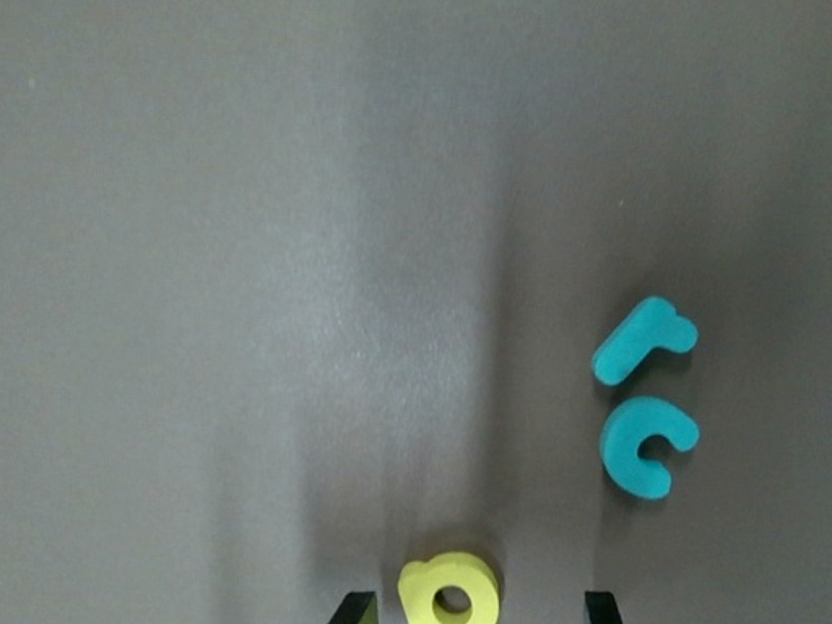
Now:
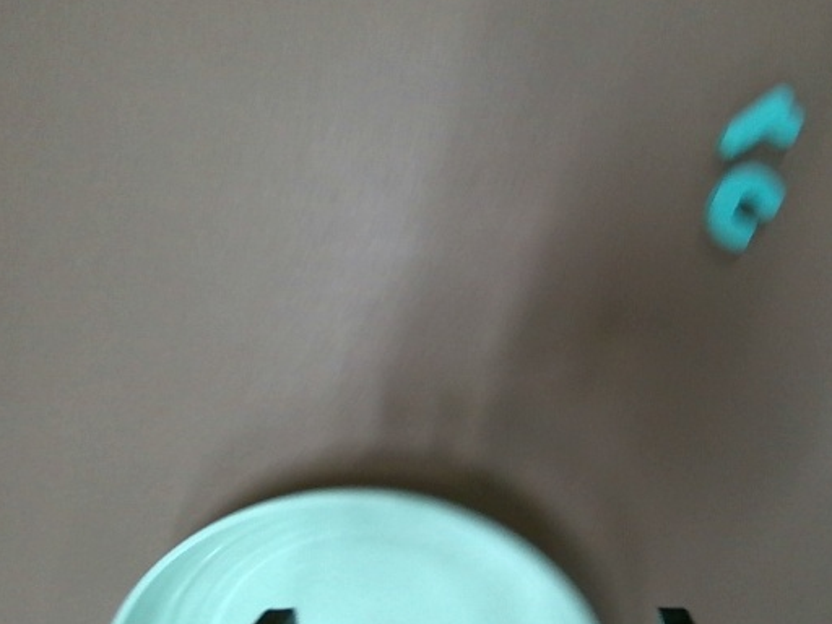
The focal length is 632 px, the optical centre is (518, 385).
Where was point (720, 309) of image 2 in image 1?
[658, 565]
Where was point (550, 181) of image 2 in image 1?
[394, 463]
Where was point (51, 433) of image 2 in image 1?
out of view
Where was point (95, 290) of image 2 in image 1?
out of view
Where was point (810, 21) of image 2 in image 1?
[675, 194]
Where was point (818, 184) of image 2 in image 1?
[743, 385]
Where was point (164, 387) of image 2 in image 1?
out of view
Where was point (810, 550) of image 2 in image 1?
out of view
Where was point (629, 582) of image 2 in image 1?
out of view
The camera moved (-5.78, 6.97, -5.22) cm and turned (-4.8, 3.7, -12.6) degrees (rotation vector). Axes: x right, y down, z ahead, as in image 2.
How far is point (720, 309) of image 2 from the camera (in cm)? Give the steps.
In image 1: (658, 565)
Lens distortion: small
Without the rotation = (658, 565) rotated by (4.8, -3.7, 12.6) degrees = (578, 529)
Disparity in y = 529 - 309 = 220 px
Pixels from centre = 529 - 385 = 144 px
Depth = (focal length * move down - pixels from centre * move ahead) / disparity = (632 * 6.97 - 144 * (-5.22)) / 220 = (4405.04 - (-751.68)) / 220 = 5156.72 / 220 = 23.4 cm
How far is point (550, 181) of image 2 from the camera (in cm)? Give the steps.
In image 1: (394, 463)
Lens distortion: small
Without the rotation = (394, 463) rotated by (4.8, -3.7, 12.6) degrees = (344, 377)
Disparity in x = 344 - 550 = -206 px
Pixels from centre = 344 - 518 = -174 px
Depth = (focal length * move right - pixels from centre * move ahead) / disparity = (632 * (-5.78) - (-174) * (-5.22)) / (-206) = (-3652.96 - 908.28) / (-206) = -4561.24 / (-206) = 22.1 cm
